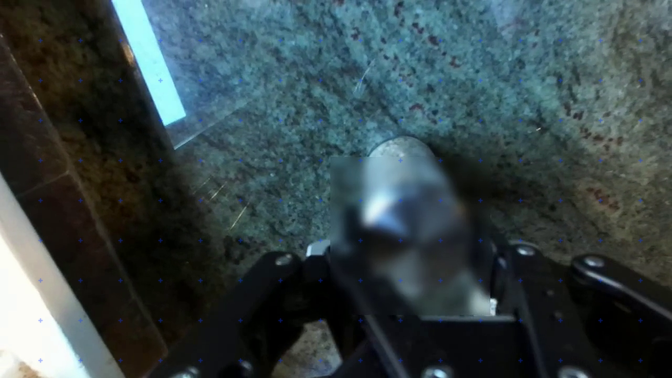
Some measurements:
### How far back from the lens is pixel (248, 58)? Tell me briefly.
Pixel (248, 58) has a depth from the camera of 8.4 inches.

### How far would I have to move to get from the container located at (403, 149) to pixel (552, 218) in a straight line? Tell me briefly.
The container located at (403, 149) and pixel (552, 218) sit about 4.4 inches from each other.

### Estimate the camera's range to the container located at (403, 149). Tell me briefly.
Measured from the camera, the container located at (403, 149) is 7.8 inches away.

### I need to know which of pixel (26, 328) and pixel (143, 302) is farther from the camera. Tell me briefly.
Comparing pixel (26, 328) with pixel (143, 302), the object at greater depth is pixel (143, 302).

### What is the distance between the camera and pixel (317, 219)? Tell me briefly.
From the viewpoint of this photo, pixel (317, 219) is 9.8 inches away.

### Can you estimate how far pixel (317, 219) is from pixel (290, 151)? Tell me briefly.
The estimated distance from pixel (317, 219) to pixel (290, 151) is 1.9 inches.

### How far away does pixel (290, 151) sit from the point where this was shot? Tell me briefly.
From the lens, pixel (290, 151) is about 9.1 inches away.

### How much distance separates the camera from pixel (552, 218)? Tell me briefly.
The z-distance from the camera to pixel (552, 218) is 9.3 inches.

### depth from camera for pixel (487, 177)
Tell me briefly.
Measured from the camera, pixel (487, 177) is 9.0 inches away.

